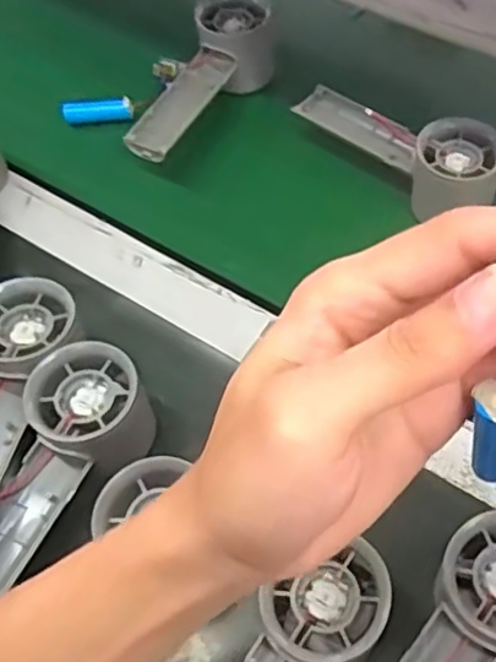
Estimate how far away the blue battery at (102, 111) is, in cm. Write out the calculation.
Opposite edges: (61, 115), (134, 108)
Real size ≈ 5.7 cm
Size in the image = √((134 - 61)² + (115 - 108)²) = 73 px
Focal length ≈ 710 px
Depth = focal length × real size / size in the image = 710 × 5.7 / 73 = 55.4 cm
